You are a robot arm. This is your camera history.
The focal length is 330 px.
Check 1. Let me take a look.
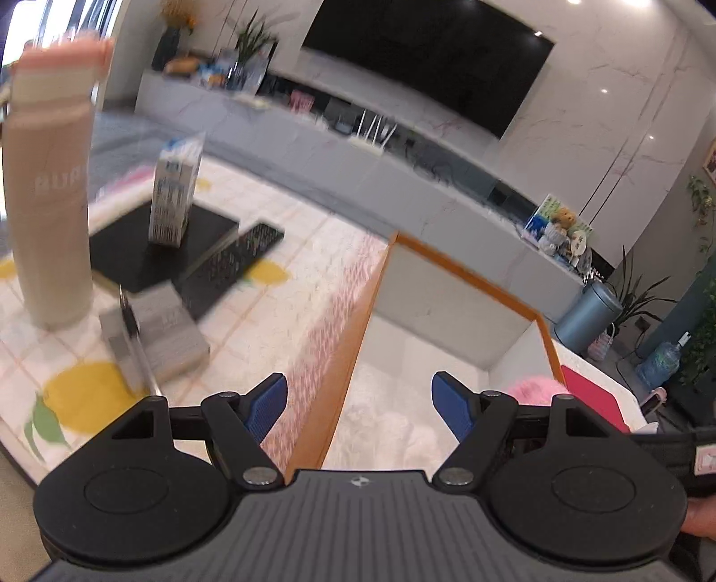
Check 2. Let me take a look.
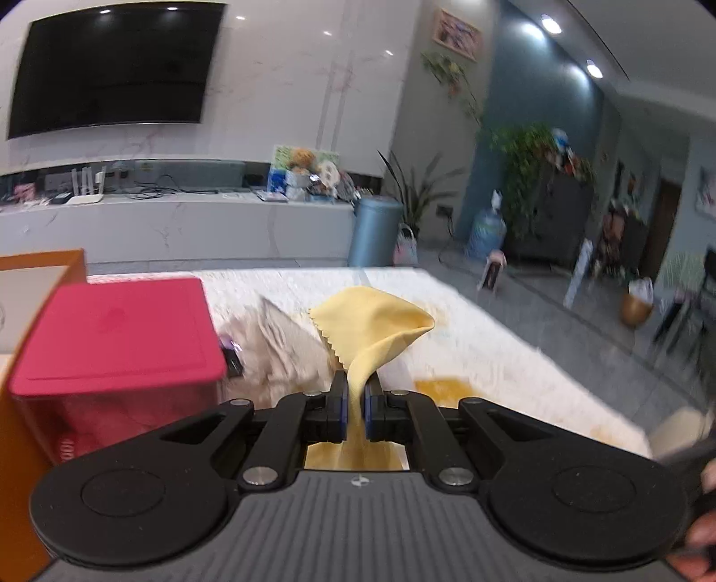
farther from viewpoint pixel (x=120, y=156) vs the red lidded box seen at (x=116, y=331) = Pixel (x=120, y=156)
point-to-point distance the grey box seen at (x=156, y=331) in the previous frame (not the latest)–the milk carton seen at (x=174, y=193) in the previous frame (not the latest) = 15 cm
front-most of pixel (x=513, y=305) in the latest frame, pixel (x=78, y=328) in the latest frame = Pixel (x=78, y=328) in the latest frame
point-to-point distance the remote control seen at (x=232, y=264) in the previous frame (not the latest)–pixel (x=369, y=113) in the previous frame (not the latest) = 165 cm
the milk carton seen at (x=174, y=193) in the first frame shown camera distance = 30 cm
